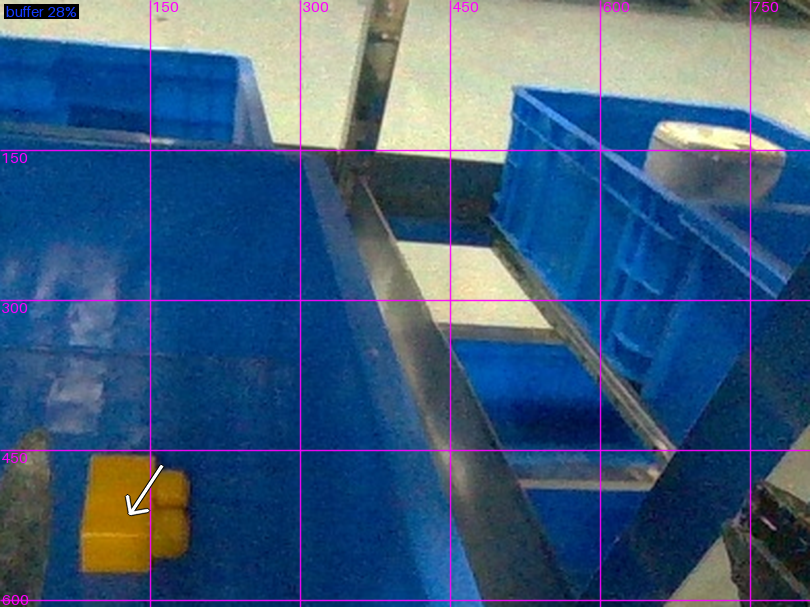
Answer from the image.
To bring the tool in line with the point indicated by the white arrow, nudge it left.
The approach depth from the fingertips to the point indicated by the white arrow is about 26.5cm.
